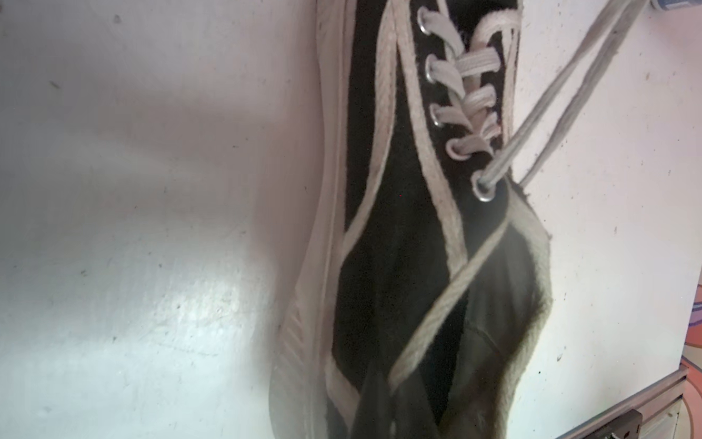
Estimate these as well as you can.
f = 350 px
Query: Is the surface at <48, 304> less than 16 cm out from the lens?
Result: Yes
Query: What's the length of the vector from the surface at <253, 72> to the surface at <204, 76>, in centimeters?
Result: Approx. 1.6 cm
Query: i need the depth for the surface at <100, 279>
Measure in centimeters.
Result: Approx. 12.5 cm
